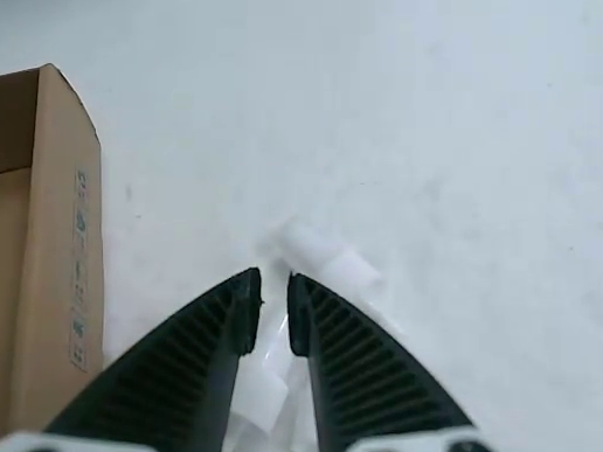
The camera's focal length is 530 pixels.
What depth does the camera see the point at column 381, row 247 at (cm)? 21.4 cm.
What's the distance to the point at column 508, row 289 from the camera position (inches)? 7.9 in.
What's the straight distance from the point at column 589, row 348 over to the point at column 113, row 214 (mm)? 195 mm.
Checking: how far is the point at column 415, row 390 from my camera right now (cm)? 9.3 cm.
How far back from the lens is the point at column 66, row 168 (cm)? 19.9 cm.
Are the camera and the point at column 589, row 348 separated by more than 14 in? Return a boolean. False
